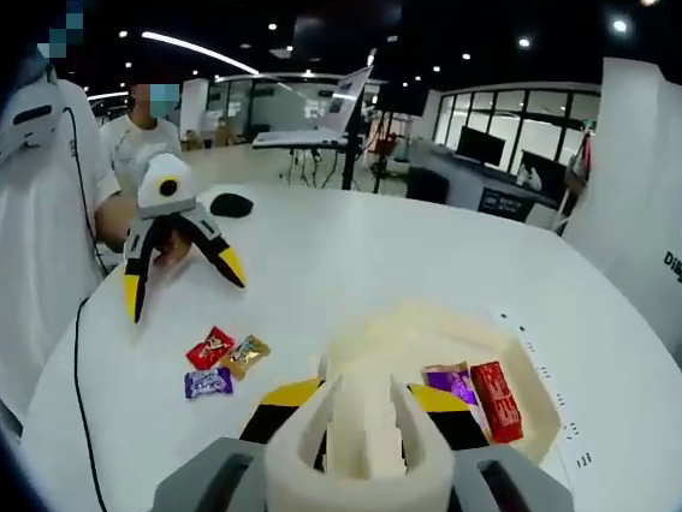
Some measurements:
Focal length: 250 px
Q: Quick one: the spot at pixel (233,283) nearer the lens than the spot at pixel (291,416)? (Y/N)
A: N.
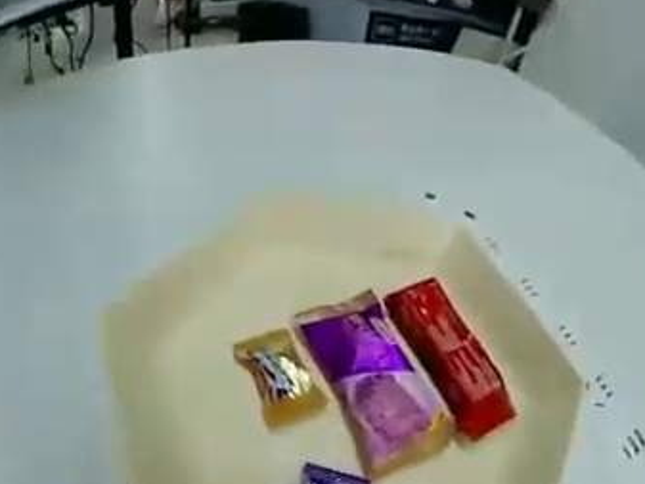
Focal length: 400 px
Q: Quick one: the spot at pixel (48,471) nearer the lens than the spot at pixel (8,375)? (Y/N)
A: Y.
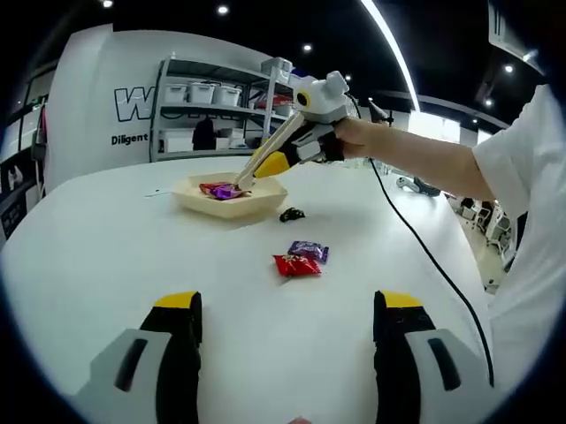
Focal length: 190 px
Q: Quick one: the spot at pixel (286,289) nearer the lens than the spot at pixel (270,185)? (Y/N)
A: Y.
